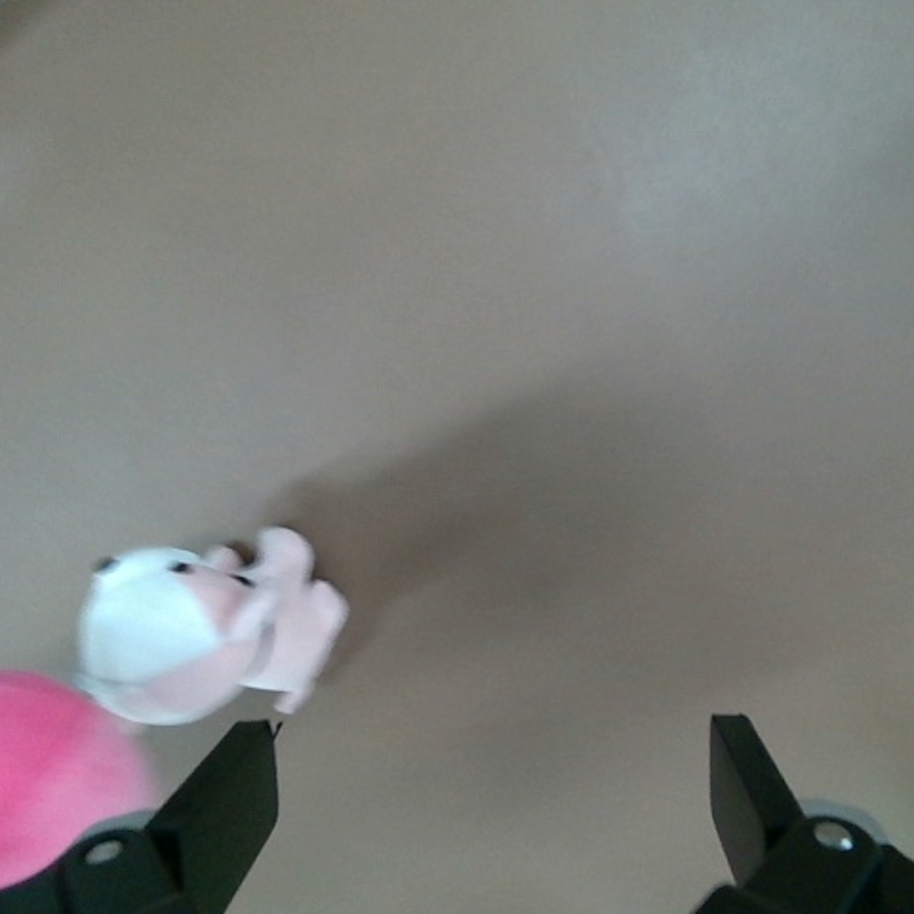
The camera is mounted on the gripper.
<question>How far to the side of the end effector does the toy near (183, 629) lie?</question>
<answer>Left by 20.3 centimeters</answer>
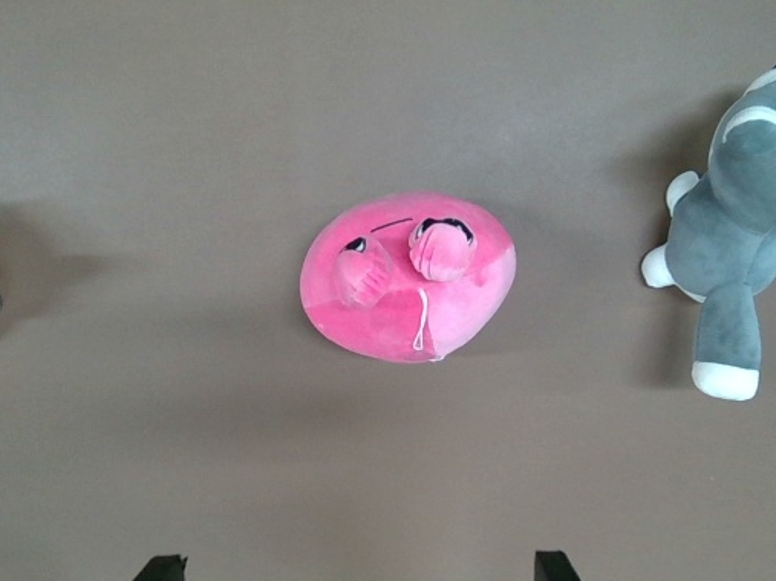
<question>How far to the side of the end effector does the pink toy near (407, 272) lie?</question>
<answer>Right by 2.0 centimeters</answer>
